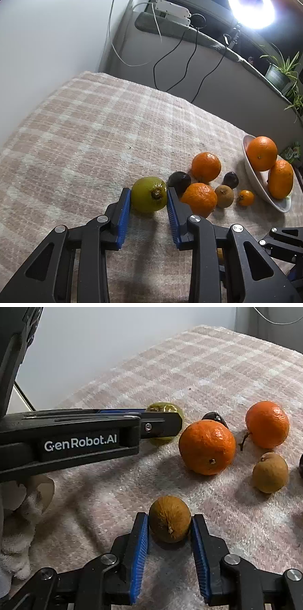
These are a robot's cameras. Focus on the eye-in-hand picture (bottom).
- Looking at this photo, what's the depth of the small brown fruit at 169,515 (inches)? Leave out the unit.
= 4.4
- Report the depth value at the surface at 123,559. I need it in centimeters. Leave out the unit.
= 7.8
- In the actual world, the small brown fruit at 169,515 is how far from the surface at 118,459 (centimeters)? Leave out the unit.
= 8.1
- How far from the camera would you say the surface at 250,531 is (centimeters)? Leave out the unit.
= 11.3
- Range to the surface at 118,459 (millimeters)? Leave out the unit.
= 176
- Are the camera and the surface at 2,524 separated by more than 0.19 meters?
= No
